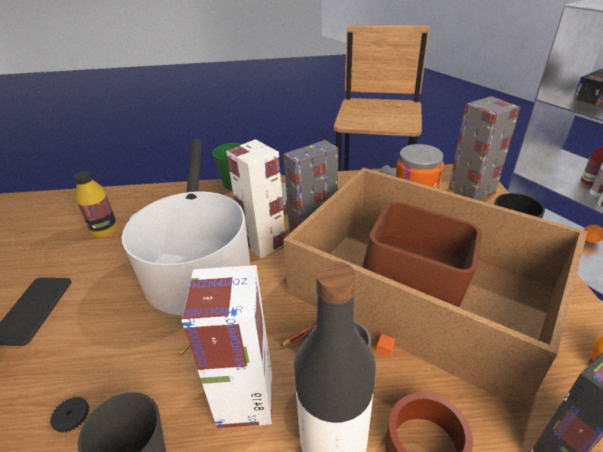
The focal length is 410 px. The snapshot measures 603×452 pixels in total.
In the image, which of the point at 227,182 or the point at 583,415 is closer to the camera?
the point at 583,415

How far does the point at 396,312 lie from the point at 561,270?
1.015ft

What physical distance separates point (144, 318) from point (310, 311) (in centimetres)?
27.4

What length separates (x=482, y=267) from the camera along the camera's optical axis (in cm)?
74.0

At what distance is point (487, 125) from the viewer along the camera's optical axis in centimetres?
80.2

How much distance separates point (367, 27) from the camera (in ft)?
7.058

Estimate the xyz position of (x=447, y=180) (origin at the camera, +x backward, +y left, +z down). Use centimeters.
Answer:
(-98.1, -34.5, -10.8)

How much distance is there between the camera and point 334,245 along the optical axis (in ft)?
2.585

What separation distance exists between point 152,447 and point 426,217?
0.499 m

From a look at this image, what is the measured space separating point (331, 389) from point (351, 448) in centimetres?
10.7

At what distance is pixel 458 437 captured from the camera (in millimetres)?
487

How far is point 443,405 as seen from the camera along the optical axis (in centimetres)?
49.5

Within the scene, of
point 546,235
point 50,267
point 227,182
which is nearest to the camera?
point 546,235

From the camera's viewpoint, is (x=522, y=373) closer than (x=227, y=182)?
Yes

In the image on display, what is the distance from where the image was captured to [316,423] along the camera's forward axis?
38.9cm

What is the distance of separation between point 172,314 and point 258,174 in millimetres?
272

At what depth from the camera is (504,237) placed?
700mm

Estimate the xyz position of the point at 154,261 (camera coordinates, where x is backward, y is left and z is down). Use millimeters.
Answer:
(-785, 278, 68)

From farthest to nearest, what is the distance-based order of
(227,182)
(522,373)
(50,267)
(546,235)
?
(227,182), (50,267), (546,235), (522,373)

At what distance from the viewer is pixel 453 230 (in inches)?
26.27

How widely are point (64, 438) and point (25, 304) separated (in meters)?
0.280

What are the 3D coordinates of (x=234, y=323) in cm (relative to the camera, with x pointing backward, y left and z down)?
(-40.9, 6.7, 9.6)
